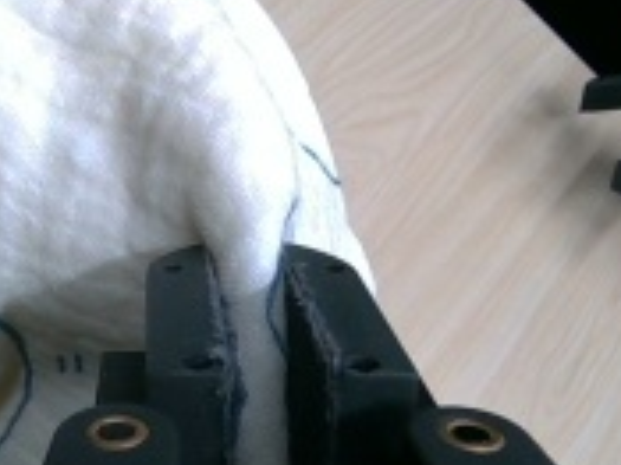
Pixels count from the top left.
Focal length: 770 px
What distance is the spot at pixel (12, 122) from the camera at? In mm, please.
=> around 114mm
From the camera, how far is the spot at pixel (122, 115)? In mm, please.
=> around 113mm
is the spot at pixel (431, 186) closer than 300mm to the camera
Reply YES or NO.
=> NO
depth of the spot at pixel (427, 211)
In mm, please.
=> around 469mm
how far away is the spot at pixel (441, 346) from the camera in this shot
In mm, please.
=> around 418mm
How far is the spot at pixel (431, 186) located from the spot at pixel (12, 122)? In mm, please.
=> around 386mm
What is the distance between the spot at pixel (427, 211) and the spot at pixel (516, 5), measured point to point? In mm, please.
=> around 270mm
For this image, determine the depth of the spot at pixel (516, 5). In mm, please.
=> around 658mm
